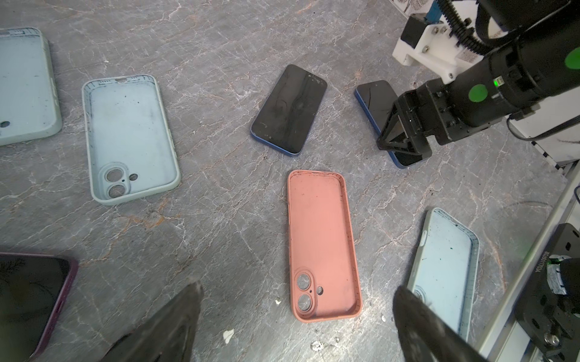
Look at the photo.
Question: In which horizontal direction in the image must the salmon-orange phone case near (325, 284) be moved to line up with the gripper?
Answer: left

Question: Which way along the image's horizontal axis does the purple-cased phone near (73, 264) need to go to meet the salmon-orange phone case near (325, 284)? Reply with left or right.
Answer: right

